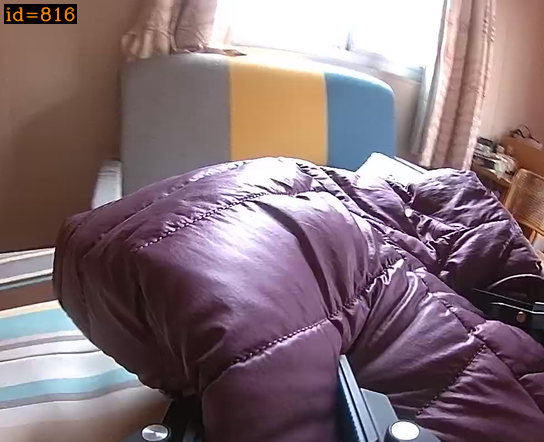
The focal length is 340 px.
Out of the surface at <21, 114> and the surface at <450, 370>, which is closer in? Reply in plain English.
In the comparison between the surface at <21, 114> and the surface at <450, 370>, the closer to the camera is the surface at <450, 370>.
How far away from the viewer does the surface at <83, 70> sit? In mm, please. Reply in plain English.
The camera is separated from the surface at <83, 70> by 1137 millimeters.
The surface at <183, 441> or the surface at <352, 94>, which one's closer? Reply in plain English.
Out of the surface at <352, 94> and the surface at <183, 441>, closest to the camera is the surface at <183, 441>.
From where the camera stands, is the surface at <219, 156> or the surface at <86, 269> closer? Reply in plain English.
Between the surface at <219, 156> and the surface at <86, 269>, the one that comes first in depth is the surface at <86, 269>.
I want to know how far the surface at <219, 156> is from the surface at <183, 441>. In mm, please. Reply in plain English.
As the crow flies, the surface at <219, 156> to the surface at <183, 441> is 1115 millimeters.
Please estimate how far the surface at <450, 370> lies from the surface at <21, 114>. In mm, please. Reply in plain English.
The vector from the surface at <450, 370> to the surface at <21, 114> has a length of 1578 millimeters.
